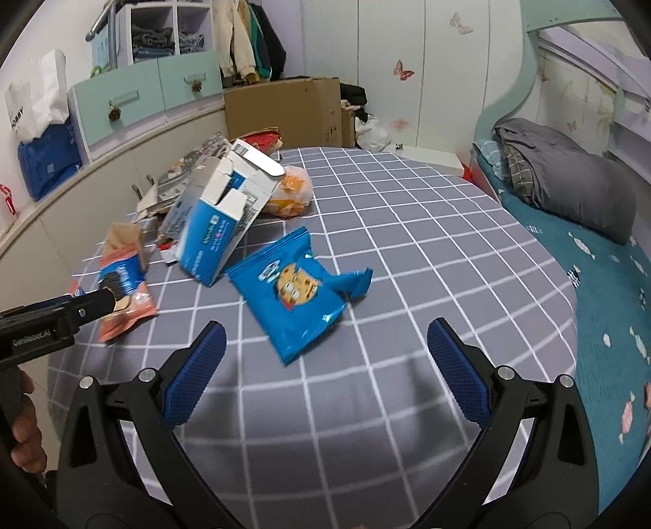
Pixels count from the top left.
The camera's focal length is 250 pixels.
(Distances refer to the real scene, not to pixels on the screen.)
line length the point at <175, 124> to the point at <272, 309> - 938 millimetres
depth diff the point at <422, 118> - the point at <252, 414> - 1218 millimetres
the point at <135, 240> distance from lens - 190 millimetres
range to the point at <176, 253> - 189 millimetres
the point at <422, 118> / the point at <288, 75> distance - 885 millimetres
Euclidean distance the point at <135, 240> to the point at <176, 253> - 57 millimetres
